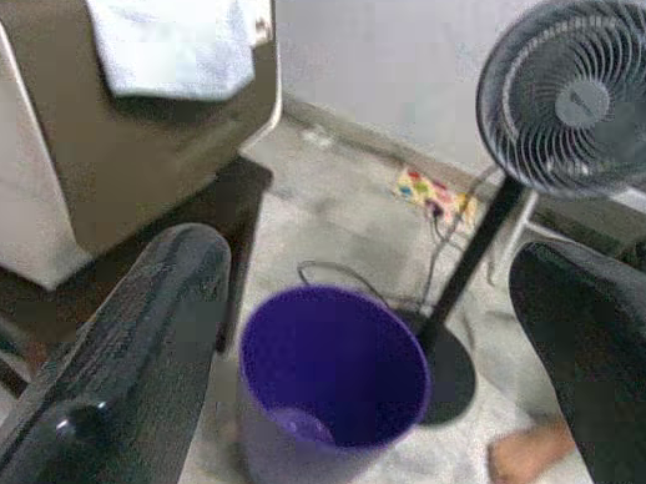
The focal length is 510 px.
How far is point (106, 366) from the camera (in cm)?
6.0
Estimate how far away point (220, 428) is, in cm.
90.5
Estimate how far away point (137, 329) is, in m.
0.066
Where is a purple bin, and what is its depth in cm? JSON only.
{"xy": [333, 371], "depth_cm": 90.5}
